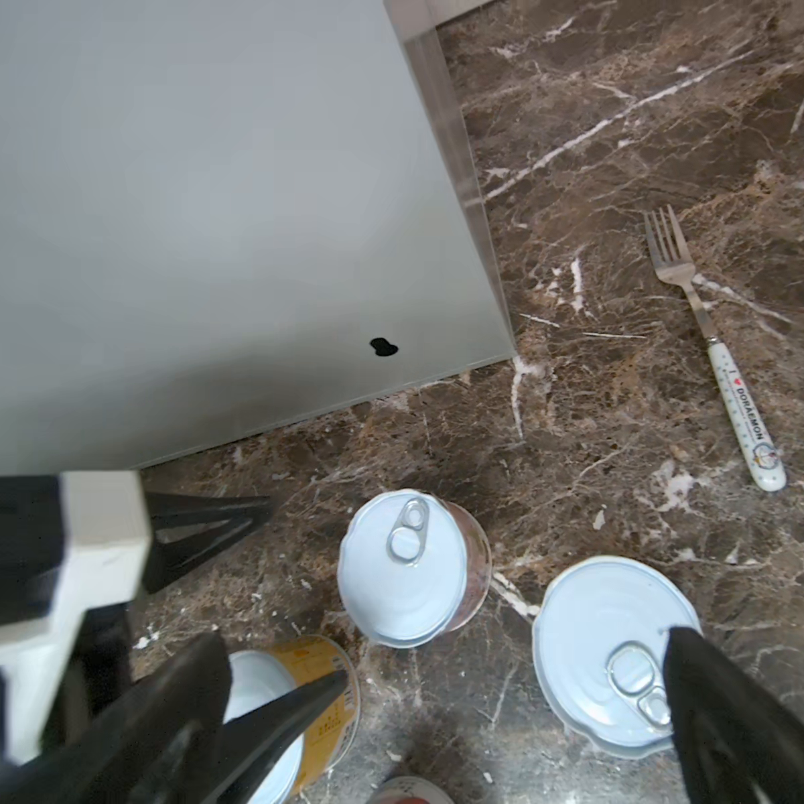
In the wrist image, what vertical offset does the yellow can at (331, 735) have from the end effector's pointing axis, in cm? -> 19.6 cm down
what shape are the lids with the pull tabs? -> they're round.
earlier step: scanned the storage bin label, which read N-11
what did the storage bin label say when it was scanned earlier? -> the storage bin label read N-11.
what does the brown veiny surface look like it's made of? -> marble or something marble-like
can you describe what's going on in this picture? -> a robot gripper is hovering over a dark brown marbled surface with white veins. there are several cans near the bottom, a fork with a white printed handle on the right, and a big pale grey panel with a small dark hole at the upper left.
